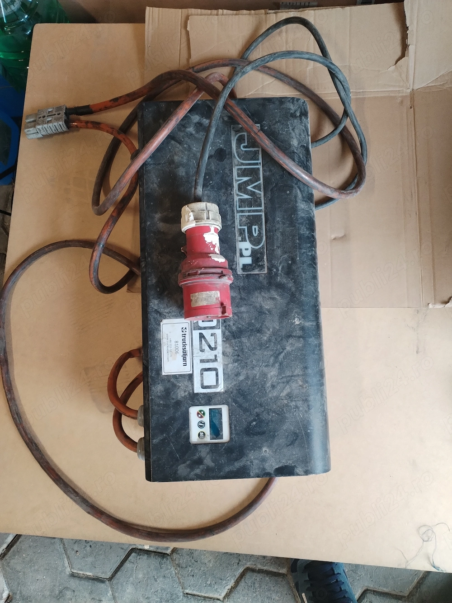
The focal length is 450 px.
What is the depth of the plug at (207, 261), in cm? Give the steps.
Edges: (205, 202), (205, 319)
Physical size ≈ 15.8 cm
Size in the image = 319 - 202 = 117 px
Distance = focal length · physical size / size in the image = 450 · 15.8 / 117 = 60.8 cm
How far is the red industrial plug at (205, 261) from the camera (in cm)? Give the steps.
Edges: (205, 202), (205, 319)
Physical size ≈ 15.8 cm
Size in the image = 319 - 202 = 117 px
Distance = focal length · physical size / size in the image = 450 · 15.8 / 117 = 60.8 cm
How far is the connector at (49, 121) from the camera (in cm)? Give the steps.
Edges: (24, 126), (66, 118)
Physical size ≈ 8.8 cm
Size in the image = √((66 - 24)² + (126 - 118)²) = 43 px
Distance = focal length · physical size / size in the image = 450 · 8.8 / 43 = 92.1 cm
